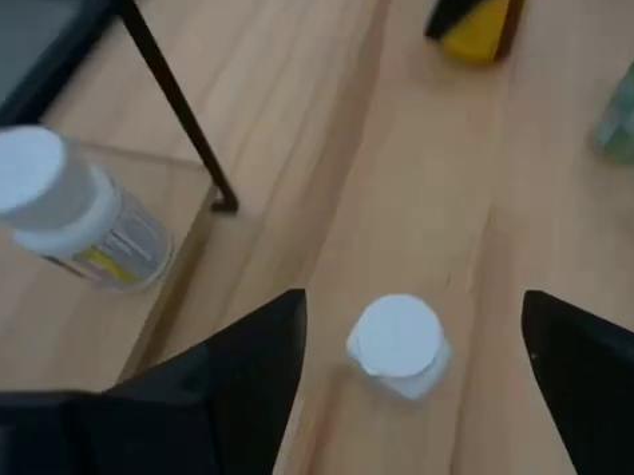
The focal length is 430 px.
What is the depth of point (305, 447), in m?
0.254
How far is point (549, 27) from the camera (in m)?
0.415
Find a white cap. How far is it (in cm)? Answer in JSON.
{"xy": [24, 182], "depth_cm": 17.4}
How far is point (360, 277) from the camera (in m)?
0.302
